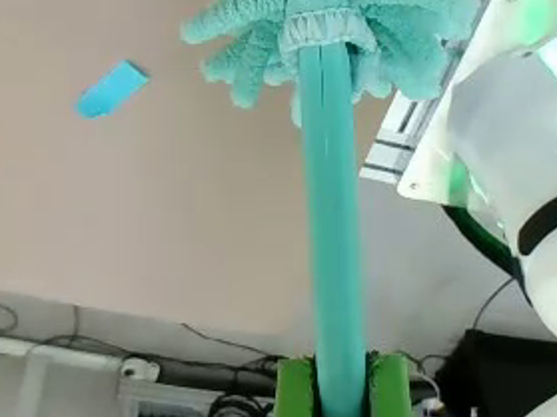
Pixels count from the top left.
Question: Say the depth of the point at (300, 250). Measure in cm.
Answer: 56.1 centimeters

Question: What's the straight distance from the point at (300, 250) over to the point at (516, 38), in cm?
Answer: 25.5 centimeters

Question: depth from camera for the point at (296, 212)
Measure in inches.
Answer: 21.0 inches

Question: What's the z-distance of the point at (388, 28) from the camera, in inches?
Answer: 5.4 inches

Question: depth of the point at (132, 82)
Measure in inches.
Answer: 17.7 inches

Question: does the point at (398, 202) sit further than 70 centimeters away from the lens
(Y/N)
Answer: Y

